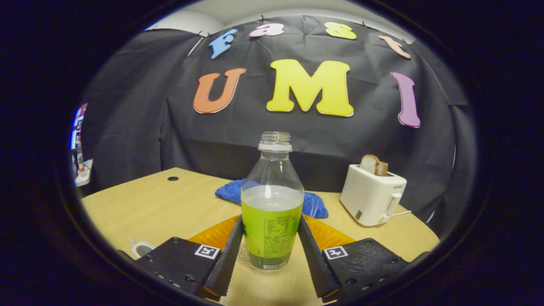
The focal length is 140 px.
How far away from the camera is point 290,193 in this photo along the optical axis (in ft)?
0.36

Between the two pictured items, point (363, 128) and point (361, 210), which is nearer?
point (361, 210)

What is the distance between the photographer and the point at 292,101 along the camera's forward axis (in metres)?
0.55

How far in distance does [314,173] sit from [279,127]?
267 millimetres

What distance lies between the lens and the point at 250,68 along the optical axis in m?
0.61

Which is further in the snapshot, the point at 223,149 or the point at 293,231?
the point at 223,149

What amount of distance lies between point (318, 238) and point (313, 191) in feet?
1.71

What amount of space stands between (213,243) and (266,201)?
5.8 cm

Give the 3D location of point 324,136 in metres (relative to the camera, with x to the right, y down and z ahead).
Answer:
(0.200, -0.090, 0.515)

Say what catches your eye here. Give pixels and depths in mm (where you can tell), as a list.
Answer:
- blue cloth (312, 203): 392 mm
- uncapped water bottle (272, 213)

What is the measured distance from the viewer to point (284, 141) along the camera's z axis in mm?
120

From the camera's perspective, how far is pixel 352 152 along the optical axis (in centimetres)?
48.0

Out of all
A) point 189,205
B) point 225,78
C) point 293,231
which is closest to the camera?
point 293,231

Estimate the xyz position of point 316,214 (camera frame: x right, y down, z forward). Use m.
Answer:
(0.127, 0.197, 0.362)

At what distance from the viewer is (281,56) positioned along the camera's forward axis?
54.3cm

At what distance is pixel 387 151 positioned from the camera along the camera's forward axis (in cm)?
42.7

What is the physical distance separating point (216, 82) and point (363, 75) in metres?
0.82

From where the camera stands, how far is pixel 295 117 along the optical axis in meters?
0.55
